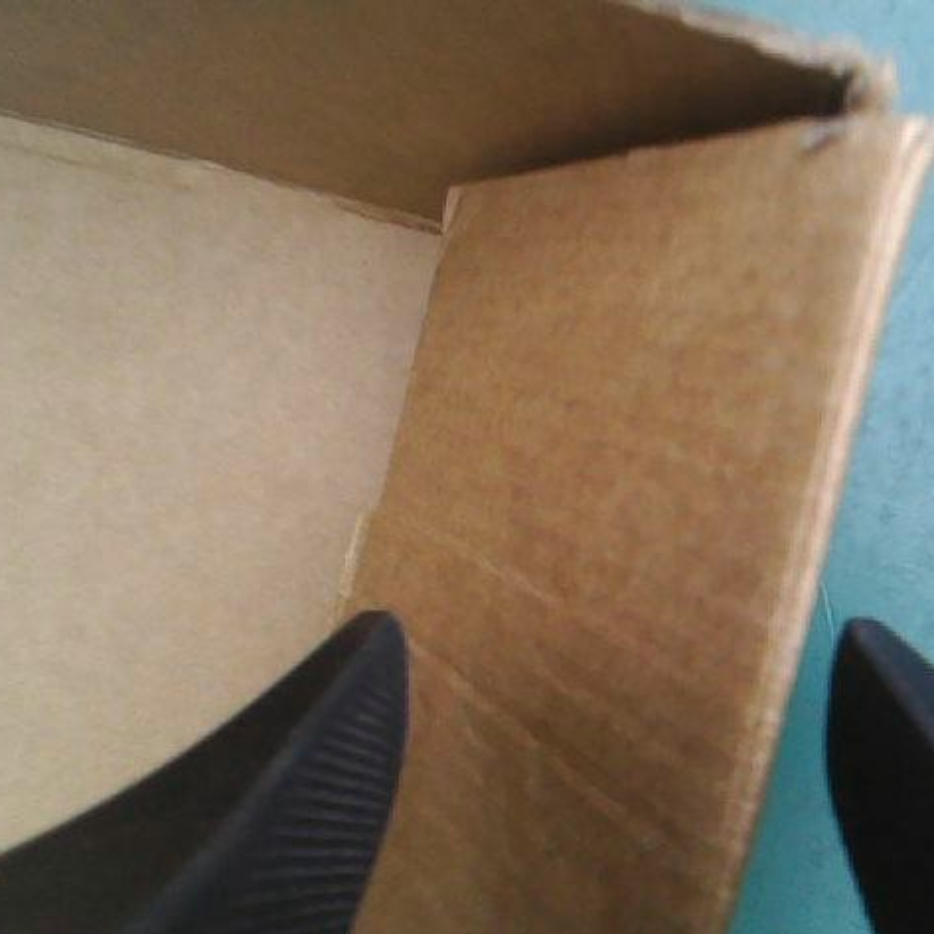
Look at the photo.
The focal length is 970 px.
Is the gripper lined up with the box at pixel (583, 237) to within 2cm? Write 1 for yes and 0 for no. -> 0
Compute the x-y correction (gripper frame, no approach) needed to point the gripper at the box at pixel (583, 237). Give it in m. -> left 0.004, up 0.051
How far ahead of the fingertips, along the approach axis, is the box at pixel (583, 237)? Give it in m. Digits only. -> 0.031
